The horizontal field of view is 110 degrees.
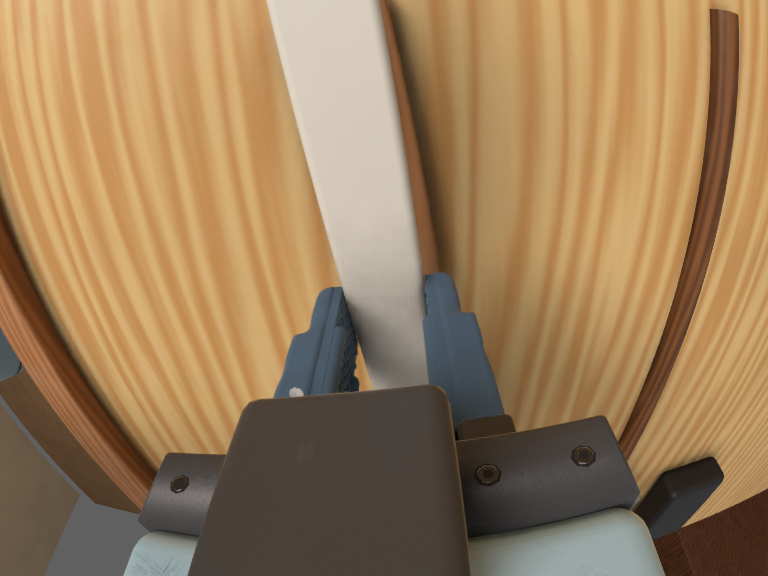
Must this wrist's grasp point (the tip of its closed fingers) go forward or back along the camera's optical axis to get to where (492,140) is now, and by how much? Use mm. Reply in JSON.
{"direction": "forward", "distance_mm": 61}

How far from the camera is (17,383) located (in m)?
1.554

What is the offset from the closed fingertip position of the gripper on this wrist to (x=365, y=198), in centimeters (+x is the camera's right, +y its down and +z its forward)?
(-0.8, -3.6, -3.7)

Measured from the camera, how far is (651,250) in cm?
25.2

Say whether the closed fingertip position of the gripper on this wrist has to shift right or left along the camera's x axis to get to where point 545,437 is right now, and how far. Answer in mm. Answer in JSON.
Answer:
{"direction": "right", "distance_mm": 28}

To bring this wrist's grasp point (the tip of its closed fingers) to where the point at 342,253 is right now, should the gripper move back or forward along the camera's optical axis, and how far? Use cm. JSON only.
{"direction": "back", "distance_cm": 2.4}

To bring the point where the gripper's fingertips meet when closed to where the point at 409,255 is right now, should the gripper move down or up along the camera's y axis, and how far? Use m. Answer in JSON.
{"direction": "up", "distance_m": 0.020}

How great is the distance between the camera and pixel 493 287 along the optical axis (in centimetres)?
27.1

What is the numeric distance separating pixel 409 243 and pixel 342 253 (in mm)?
23

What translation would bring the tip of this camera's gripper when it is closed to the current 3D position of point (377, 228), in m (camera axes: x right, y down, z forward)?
(-0.004, -0.028, -0.030)

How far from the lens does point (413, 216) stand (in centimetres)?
12.7

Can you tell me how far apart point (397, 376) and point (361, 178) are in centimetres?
9.3

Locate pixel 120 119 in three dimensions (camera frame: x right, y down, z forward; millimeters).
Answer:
(-174, -111, 207)

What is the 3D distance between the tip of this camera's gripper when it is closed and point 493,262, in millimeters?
128

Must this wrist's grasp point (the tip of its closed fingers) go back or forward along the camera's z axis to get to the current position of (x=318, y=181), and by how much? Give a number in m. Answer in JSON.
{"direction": "back", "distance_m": 0.040}

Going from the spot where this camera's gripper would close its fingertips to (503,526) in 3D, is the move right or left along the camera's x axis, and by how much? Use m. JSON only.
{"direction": "right", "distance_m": 0.017}

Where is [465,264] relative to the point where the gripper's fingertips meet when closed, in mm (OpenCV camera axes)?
(52, -24, 104)

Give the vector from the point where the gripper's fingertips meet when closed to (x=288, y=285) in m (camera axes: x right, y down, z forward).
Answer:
(-0.069, -0.010, 0.115)

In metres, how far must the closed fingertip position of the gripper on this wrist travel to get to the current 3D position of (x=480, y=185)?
0.118
